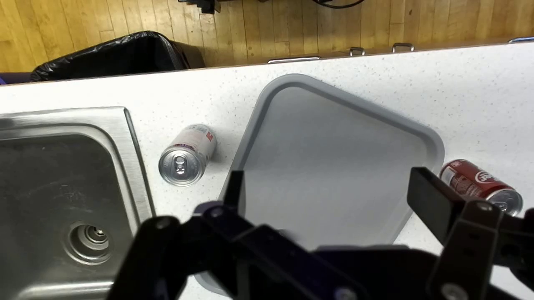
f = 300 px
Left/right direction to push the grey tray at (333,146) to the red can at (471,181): right.
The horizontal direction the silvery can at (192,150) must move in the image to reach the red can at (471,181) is right.
